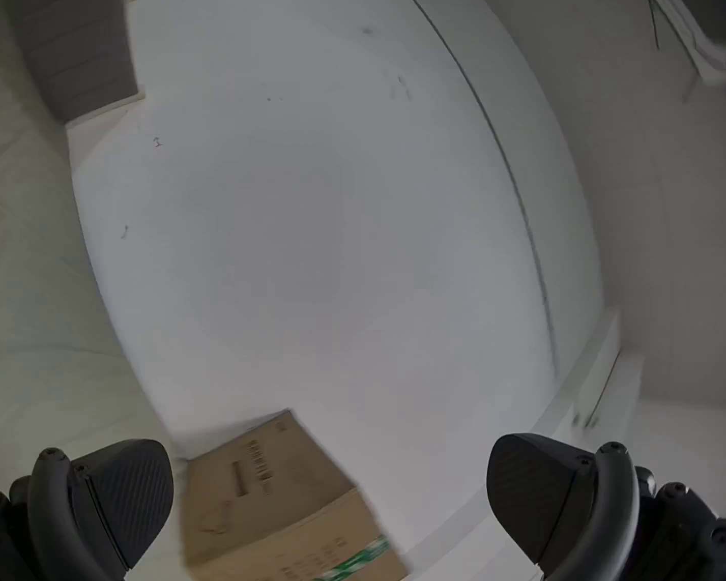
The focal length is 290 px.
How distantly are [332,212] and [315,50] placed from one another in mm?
976

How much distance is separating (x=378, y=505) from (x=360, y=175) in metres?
1.79

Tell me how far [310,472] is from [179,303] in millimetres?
748

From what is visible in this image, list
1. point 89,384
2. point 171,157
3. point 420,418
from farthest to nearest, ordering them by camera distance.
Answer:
point 420,418 > point 171,157 > point 89,384

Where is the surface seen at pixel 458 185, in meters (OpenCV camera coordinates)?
(0.609, -0.656, 1.703)

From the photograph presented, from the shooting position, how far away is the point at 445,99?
1687 millimetres

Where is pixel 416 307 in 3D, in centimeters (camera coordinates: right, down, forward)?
(28.2, 8.8, 149.5)

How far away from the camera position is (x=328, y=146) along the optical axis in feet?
4.10

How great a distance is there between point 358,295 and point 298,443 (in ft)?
2.31

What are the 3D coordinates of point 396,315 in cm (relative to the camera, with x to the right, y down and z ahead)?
(16.7, 12.4, 142.7)

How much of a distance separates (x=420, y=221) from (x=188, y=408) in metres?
1.43

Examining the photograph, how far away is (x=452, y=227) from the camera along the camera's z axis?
1659mm

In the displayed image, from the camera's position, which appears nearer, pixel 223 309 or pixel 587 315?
pixel 223 309

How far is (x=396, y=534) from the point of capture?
1448mm

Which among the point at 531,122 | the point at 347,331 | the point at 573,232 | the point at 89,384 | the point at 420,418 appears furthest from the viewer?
the point at 573,232

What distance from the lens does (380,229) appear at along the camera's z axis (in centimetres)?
138.9

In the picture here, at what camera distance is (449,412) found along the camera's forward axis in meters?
1.63

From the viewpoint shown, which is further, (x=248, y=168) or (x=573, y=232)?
(x=573, y=232)

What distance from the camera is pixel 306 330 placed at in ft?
3.89

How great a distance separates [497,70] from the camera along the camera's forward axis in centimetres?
211.7

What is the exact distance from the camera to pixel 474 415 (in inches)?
69.50

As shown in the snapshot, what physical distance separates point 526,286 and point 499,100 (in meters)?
1.65
